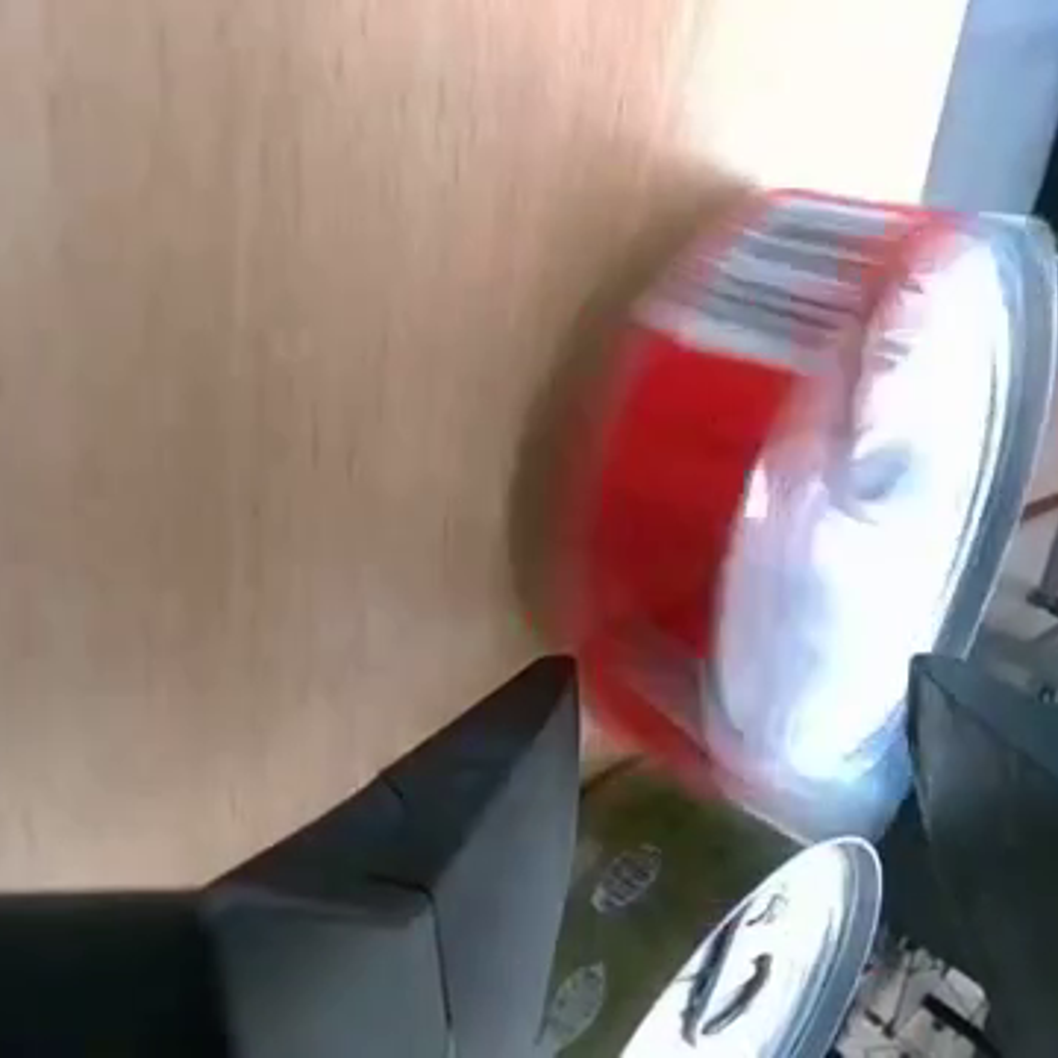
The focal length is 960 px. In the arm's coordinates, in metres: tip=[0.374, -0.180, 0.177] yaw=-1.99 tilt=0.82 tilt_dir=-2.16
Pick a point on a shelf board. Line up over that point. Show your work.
Shelf board: at (151, 351)
Spot straight below the gripper: (721, 669)
Gap right in the picture ≈ -0.042 m
Gap up in the picture ≈ 0.041 m
Picture right, in the arm's axes = (cos(yaw), sin(yaw)) = (cos(-1.99), sin(-1.99)) = (-0.407, -0.913)
Picture up, in the arm's axes = (-sin(yaw), cos(yaw)) = (0.913, -0.407)
Move = gap right × picture right + gap up × picture up = -0.042 × (-0.407, -0.913) + 0.041 × (0.913, -0.407) = (0.055, 0.022) m
Target = tip + move = (0.374, -0.180) + (0.055, 0.022) = (0.429, -0.158) m
Length of the move = √(0.055² + 0.022²) = 0.059 m
Lined up already (within 0.02 m)? 0.059 ≥ 0.02, so no
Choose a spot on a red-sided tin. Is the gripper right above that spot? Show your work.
Red-sided tin: at (709, 504)
Spot straight below the gripper: (721, 669)
Gap right in the picture ≈ 0.000 m
Gap up in the picture ≈ 0.021 m
Picture right, in the arm's axes = (cos(yaw), sin(yaw)) = (cos(-1.99), sin(-1.99)) = (-0.407, -0.913)
Picture up, in the arm's axes = (-sin(yaw), cos(yaw)) = (0.913, -0.407)
Move = gap right × picture right + gap up × picture up = 0.000 × (-0.407, -0.913) + 0.021 × (0.913, -0.407) = (0.019, -0.009) m
Target = tip + move = (0.374, -0.180) + (0.019, -0.009) = (0.393, -0.189) m
Length of the move = √(0.019² + (-0.009)²) = 0.021 m
Lined up (within 0.02 m)? 0.021 ≥ 0.02, so no
